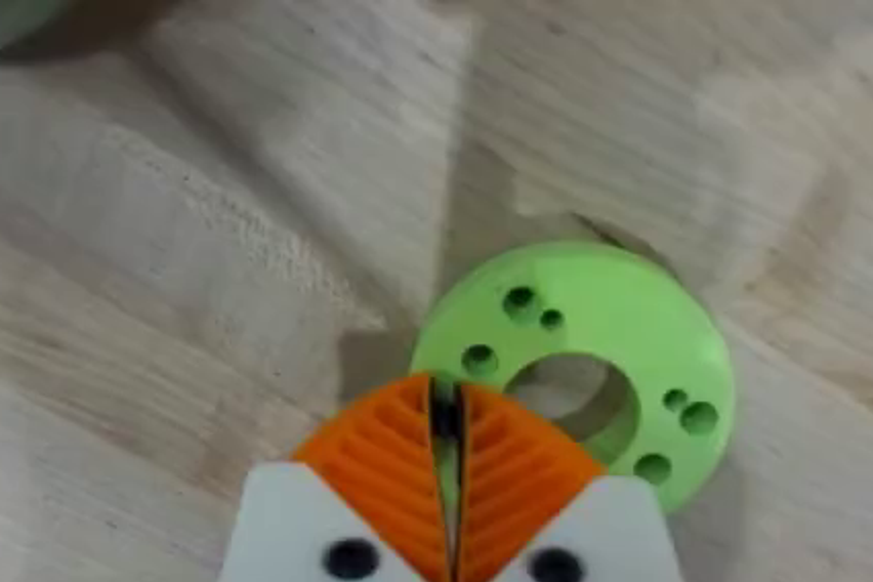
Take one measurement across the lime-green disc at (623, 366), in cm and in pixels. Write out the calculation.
Real size ≈ 8.2 cm
Edge pixels: (466, 279), (733, 427)
Size in the image = √((733 − 466)² + (427 − 279)²) = 305 px
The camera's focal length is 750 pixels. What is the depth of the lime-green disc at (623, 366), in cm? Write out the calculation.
Distance = focal length × real size / size in the image = 750 × 8.2 / 305 = 20.2 cm
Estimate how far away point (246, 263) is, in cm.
20.9
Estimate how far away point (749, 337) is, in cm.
21.3
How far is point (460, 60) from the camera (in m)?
0.186
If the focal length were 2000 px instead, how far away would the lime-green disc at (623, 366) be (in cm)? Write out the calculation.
Distance = focal length × real size / size in the image = 2000 × 8.2 / 305 = 53.8 cm
